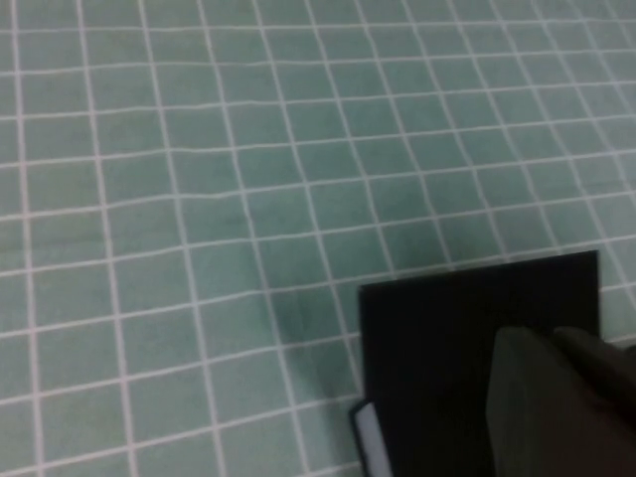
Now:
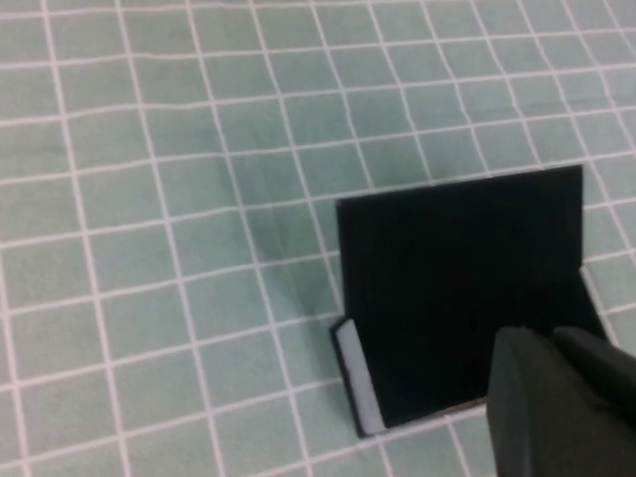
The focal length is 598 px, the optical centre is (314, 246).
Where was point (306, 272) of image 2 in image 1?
[327, 355]
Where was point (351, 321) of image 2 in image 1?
[370, 404]
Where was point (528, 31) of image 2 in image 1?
[543, 119]
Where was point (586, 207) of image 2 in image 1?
[603, 289]
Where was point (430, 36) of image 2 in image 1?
[448, 126]
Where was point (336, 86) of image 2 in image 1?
[359, 175]
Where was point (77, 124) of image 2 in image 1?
[115, 214]
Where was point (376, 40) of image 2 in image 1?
[397, 131]
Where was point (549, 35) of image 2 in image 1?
[563, 122]
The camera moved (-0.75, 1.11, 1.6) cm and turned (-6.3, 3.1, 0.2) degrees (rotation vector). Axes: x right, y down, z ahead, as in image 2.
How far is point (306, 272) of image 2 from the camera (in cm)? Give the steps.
Same point in image 1: (327, 355)
Lens distortion: small
Without the rotation = (327, 355) rotated by (6.3, -3.1, -0.2) degrees = (295, 288)
Parallax in y = 288 − 272 = 16 px
Pixels from centre = 288 − 246 = 42 px
Depth = (focal length × move down − pixels from centre × move ahead) ÷ parallax = (598 × 1.11 − 42 × 1.6) ÷ 16 = (663.78 − 67.2) ÷ 16 = 596.58 ÷ 16 = 37.3 cm
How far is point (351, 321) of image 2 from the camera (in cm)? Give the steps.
Same point in image 1: (370, 404)
Lens distortion: small
Without the rotation = (370, 404) rotated by (6.3, -3.1, -0.2) degrees = (337, 335)
Parallax in x = 337 − 351 = -14 px
Pixels from centre = 337 − 314 = 23 px
Depth = (focal length × move right − pixels from centre × move ahead) ÷ parallax = (598 × (-0.75) − 23 × 1.6) ÷ (-14) = (-448.5 − 36.8) ÷ (-14) = -485.3 ÷ (-14) = 34.7 cm
